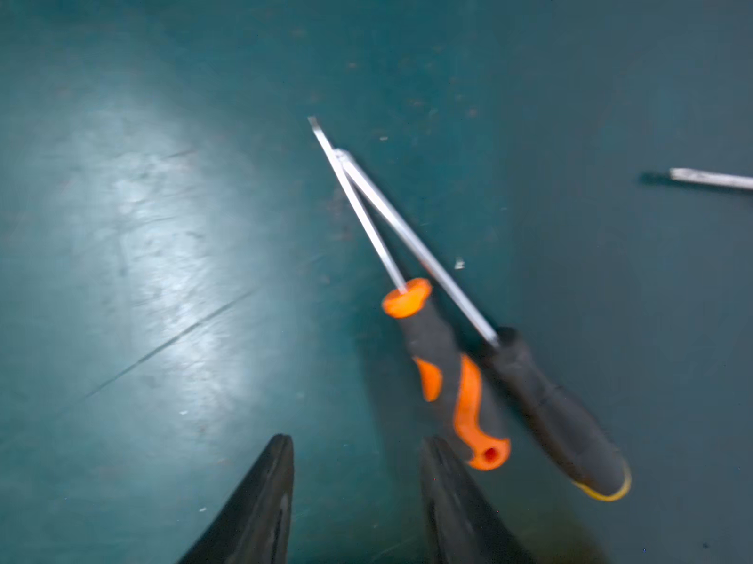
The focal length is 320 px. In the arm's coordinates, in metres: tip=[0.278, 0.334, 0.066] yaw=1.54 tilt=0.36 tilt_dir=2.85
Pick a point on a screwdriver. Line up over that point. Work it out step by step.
Screwdriver: at (459, 394)
Spot straight below the gripper: (341, 376)
Offset right in the image ≈ 0.047 m
Offset up in the image ≈ 0.002 m
Image right, in the arm's axes = (cos(yaw), sin(yaw)) = (cos(1.54), sin(1.54)) = (0.031, 1.000)
Image up, in the arm's axes = (-sin(yaw), cos(yaw)) = (-1.000, 0.031)
Move = offset right · image right + offset up · image up = 0.047 · (0.031, 1.000) + 0.002 · (-1.000, 0.031) = (-0.001, 0.047) m
Goal = tip + move = (0.278, 0.334) + (-0.001, 0.047) = (0.277, 0.381) m
Distance to move = √((-0.001)² + 0.047²) = 0.047 m
Lined up to begin with (within 0.02 m)? 0.047 ≥ 0.02, so no
